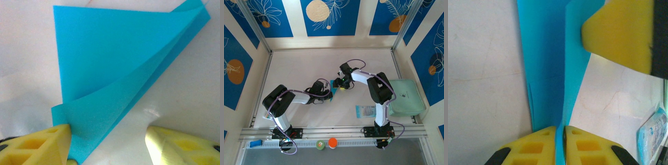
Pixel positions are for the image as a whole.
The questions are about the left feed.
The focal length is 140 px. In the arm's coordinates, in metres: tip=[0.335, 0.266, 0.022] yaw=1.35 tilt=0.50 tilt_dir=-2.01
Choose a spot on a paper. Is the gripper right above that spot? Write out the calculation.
Paper: pixel (113, 68)
Spot straight below the gripper: (111, 129)
Error right in the picture ≈ 0.001 m
Error up in the picture ≈ 0.044 m
Picture right, in the arm's axes = (cos(yaw), sin(yaw)) = (cos(1.35), sin(1.35)) = (0.219, 0.976)
Picture up, in the arm's axes = (-sin(yaw), cos(yaw)) = (-0.976, 0.219)
Move = error right × picture right + error up × picture up = 0.001 × (0.219, 0.976) + 0.044 × (-0.976, 0.219) = (-0.043, 0.011) m
New position = tip + move = (0.335, 0.266) + (-0.043, 0.011) = (0.292, 0.277) m
Distance to move = √((-0.043)² + 0.011²) = 0.044 m
Lined up (within 0.02 m)? 0.044 ≥ 0.02, so no
